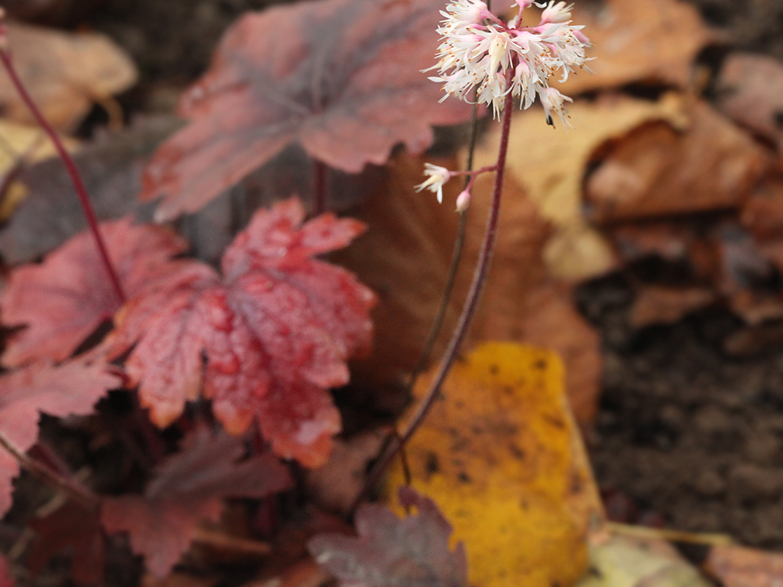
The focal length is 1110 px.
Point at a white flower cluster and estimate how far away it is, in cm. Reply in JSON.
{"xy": [509, 51], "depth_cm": 26.0}
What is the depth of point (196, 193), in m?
0.362
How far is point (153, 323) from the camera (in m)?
0.333
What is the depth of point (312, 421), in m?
0.326
